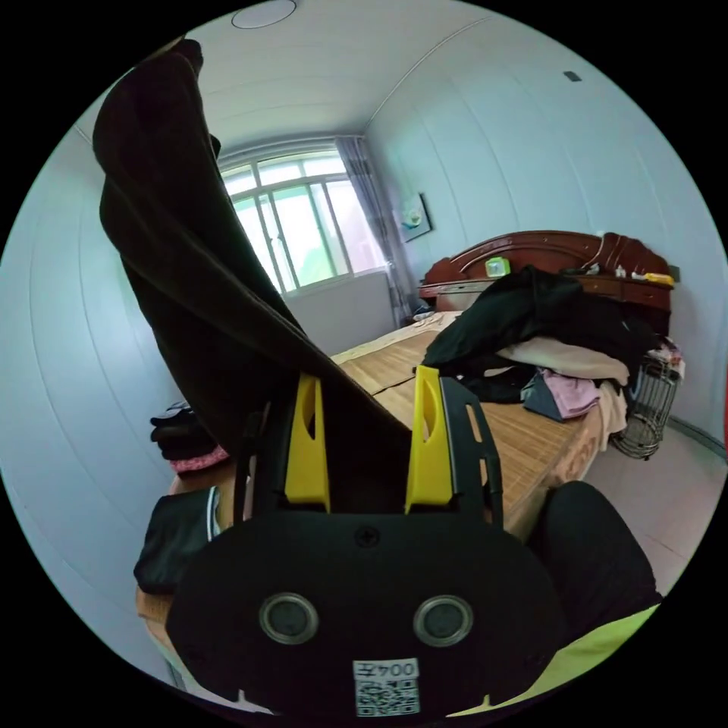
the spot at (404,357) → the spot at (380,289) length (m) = 1.76
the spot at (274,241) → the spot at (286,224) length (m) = 0.28
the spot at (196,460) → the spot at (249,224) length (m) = 2.76
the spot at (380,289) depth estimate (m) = 2.90
